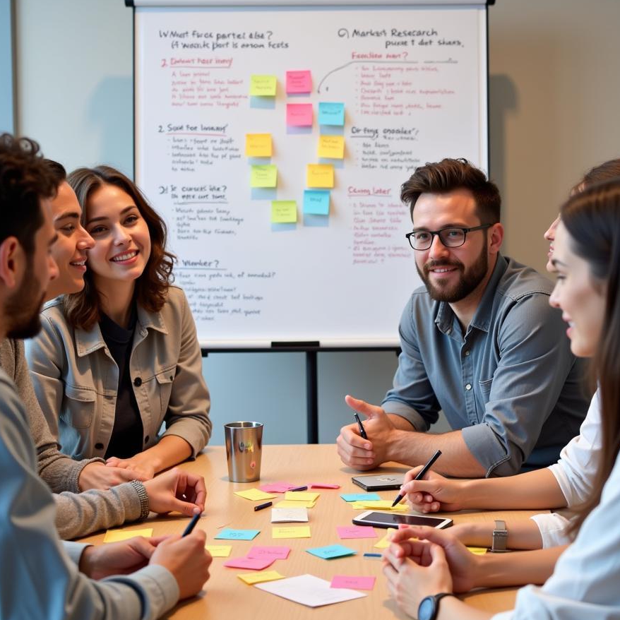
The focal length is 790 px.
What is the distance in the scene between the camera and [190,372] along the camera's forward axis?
2230 mm

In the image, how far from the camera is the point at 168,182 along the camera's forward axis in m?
3.22

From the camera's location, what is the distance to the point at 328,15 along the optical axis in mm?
3192

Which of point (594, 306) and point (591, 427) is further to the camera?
point (591, 427)

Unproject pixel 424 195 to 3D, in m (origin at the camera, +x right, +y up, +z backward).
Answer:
(0.34, 0.34, -2.32)

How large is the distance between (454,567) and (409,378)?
46.6 inches

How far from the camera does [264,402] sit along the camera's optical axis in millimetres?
3580

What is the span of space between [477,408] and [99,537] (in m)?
1.14

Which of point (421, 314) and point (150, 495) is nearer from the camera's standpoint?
point (150, 495)

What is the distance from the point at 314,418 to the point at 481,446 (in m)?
1.38

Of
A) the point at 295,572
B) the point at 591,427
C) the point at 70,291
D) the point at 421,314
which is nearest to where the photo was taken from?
the point at 295,572

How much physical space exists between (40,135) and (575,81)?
7.86 ft

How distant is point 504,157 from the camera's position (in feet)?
11.5

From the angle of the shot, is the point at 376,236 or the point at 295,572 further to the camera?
the point at 376,236

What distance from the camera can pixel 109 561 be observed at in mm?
1232

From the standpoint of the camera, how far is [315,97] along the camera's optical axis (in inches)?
126

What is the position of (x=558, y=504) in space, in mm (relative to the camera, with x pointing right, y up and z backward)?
(513, -402, -1624)

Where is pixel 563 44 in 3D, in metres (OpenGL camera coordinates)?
(1.12, 1.17, -3.45)

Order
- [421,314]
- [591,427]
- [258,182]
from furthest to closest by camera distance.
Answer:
[258,182] → [421,314] → [591,427]

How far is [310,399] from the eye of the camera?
3.18m

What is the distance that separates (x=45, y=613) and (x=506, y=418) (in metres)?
1.24

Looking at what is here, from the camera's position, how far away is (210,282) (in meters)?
3.22

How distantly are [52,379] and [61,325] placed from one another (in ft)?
0.48
